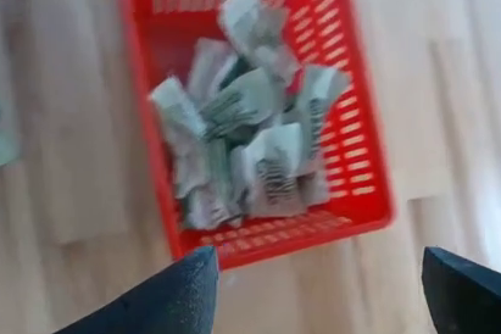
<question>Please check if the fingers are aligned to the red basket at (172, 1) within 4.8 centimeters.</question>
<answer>No.</answer>
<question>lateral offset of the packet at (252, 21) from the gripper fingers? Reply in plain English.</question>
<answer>Roughly 3.0 centimeters to the left.</answer>
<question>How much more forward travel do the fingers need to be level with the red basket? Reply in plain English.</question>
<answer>The red basket: 13.9 centimeters.</answer>
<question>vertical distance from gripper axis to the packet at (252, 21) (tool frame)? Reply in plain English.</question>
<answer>Should be 6.8 centimeters up.</answer>
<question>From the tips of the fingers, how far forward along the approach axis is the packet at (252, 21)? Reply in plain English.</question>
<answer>13.6 centimeters more.</answer>
